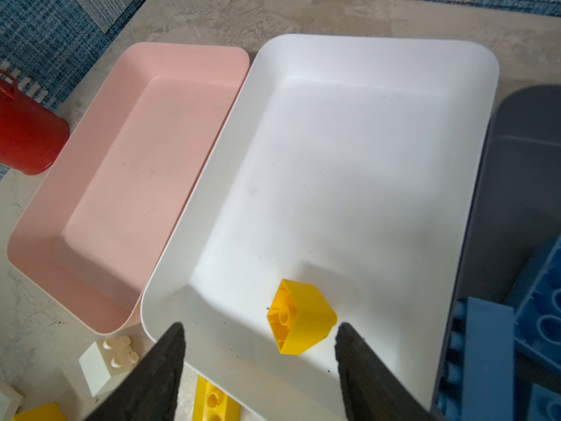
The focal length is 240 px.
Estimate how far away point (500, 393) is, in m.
0.115
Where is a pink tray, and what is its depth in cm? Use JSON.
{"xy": [147, 164], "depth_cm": 27.6}
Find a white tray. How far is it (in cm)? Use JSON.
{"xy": [346, 164], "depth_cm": 20.9}
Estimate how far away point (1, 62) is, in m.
0.352
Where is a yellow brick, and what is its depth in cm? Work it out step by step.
Position in the image: (299, 317)
Edges: (271, 331), (322, 296)
Size in pixels = √((322 − 271)² + (331 − 296)²) = 62 px
Physical size ≈ 4.1 cm
Distance from the camera = focal length × physical size ÷ size in pixels = 240 × 4.1 ÷ 62 = 15.9 cm
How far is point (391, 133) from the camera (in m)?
0.206
